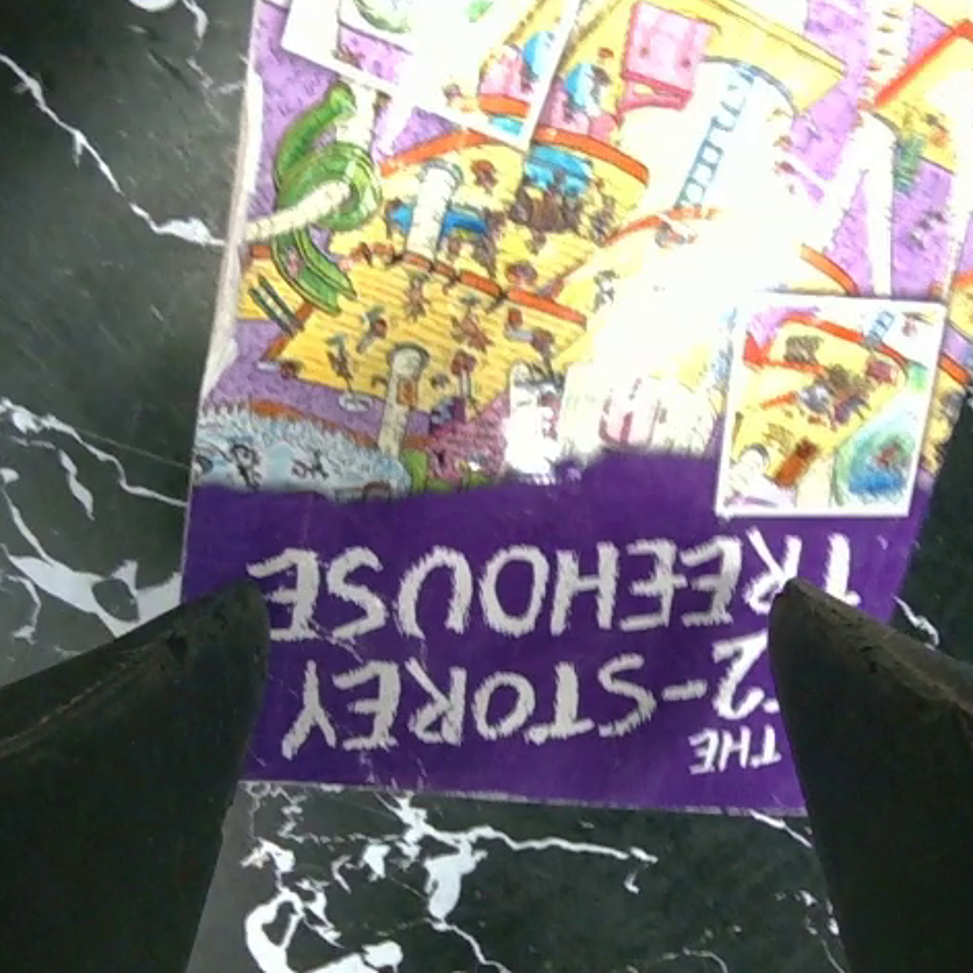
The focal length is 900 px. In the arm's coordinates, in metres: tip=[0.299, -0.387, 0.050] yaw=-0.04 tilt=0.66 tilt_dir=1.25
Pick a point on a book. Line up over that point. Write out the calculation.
Book: at (631, 203)
Where the gripper would land: (511, 589)
Error right in the picture ≈ 0.020 m
Error up in the picture ≈ 0.063 m
Picture right, in the arm's axes = (cos(yaw), sin(yaw)) = (cos(-0.04), sin(-0.04)) = (0.999, -0.040)
Picture up, in the arm's axes = (-sin(yaw), cos(yaw)) = (0.040, 0.999)
Move = error right · picture right + error up · picture up = 0.020 · (0.999, -0.040) + 0.063 · (0.040, 0.999) = (0.023, 0.062) m
Target = tip + move = (0.299, -0.387) + (0.023, 0.062) = (0.322, -0.325) m
Distance to move = √(0.023² + 0.062²) = 0.066 m
Lined up before moving (within 0.02 m)? 0.066 ≥ 0.02, so no
